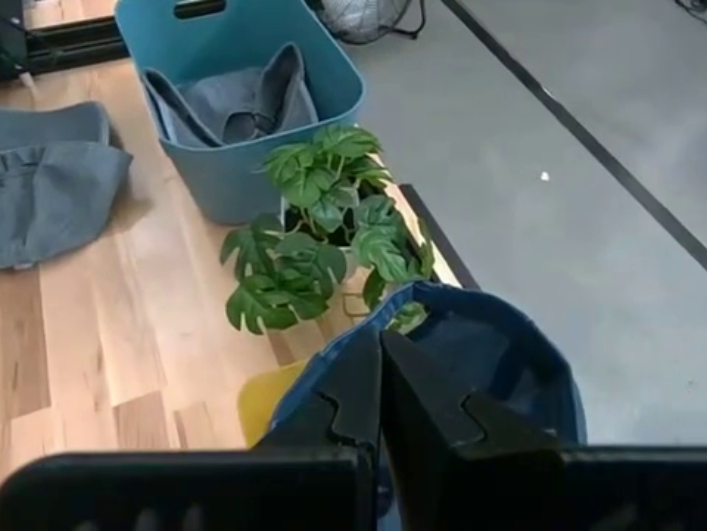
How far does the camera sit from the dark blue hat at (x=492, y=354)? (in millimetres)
approximately 338 mm

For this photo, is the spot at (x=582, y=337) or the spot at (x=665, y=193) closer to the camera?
the spot at (x=582, y=337)

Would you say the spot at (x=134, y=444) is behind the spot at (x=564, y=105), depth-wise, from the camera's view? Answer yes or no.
no

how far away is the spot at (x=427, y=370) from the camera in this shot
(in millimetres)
approximately 83 mm

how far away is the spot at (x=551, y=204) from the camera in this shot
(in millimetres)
approximately 1697 mm

